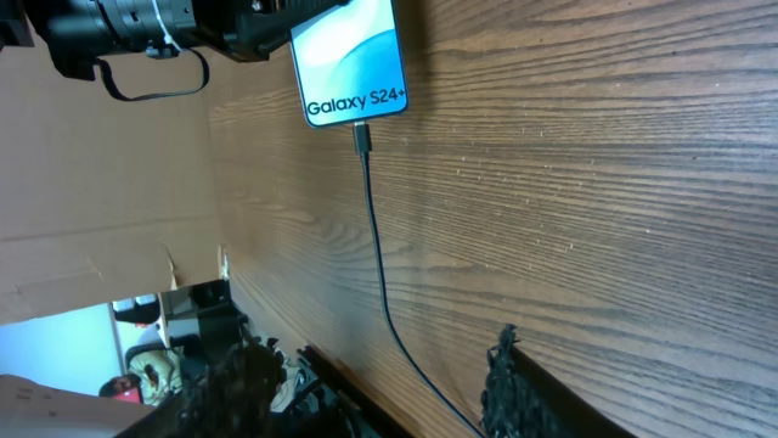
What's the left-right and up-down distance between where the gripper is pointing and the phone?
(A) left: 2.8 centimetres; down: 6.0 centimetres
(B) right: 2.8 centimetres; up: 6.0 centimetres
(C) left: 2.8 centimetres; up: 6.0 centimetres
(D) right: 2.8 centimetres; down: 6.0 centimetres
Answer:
C
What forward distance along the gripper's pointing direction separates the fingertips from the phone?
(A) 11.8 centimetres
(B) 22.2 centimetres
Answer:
B
